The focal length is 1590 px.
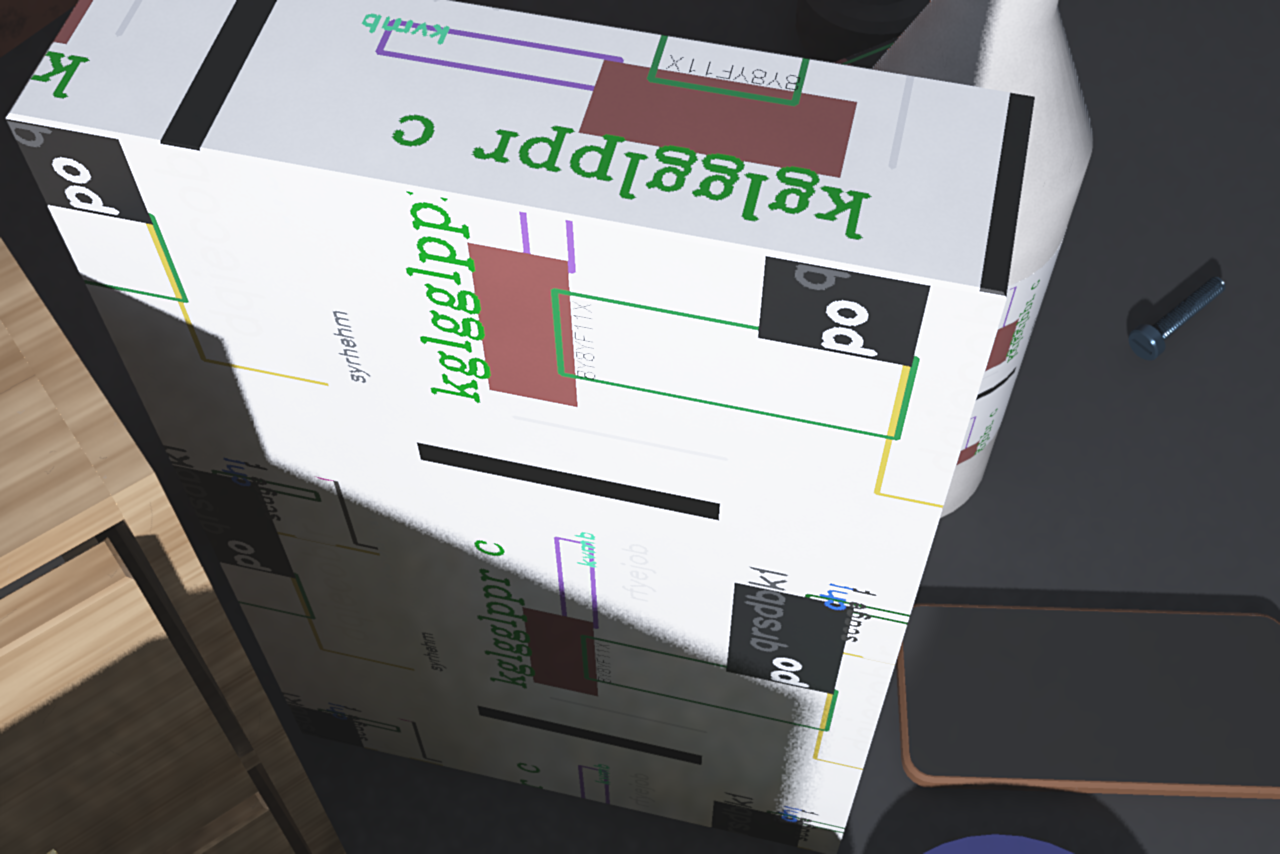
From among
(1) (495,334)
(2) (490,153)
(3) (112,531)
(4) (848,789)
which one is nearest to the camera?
(2) (490,153)

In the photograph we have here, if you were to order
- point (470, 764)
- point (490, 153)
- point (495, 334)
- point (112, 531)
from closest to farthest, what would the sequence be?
1. point (490, 153)
2. point (495, 334)
3. point (112, 531)
4. point (470, 764)

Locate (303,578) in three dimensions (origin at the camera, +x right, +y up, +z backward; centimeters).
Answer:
(-9.9, -4.5, -46.9)

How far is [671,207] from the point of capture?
0.991 ft

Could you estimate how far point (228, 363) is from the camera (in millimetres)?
376

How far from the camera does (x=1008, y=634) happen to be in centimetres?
59.7

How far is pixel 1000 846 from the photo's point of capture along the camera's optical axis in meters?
0.537

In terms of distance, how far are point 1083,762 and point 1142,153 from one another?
30.9 centimetres

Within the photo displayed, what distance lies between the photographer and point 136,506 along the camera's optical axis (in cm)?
32.4

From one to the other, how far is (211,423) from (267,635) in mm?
130

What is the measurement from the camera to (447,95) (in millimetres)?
318

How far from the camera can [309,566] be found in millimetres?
461

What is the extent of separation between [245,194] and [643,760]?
272 mm

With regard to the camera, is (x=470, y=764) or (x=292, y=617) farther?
(x=470, y=764)

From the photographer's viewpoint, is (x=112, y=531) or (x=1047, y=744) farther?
(x=1047, y=744)

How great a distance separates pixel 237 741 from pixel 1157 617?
0.349 m

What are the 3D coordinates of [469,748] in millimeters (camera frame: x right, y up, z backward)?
(-60, -112, -556)

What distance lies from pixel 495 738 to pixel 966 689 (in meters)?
0.175

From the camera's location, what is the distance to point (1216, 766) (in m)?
0.569

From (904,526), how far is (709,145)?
10.6 centimetres

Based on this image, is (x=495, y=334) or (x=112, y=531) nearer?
(x=495, y=334)

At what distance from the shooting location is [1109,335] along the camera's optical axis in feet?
2.240

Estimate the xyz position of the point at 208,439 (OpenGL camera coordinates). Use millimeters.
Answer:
(-111, -3, -410)
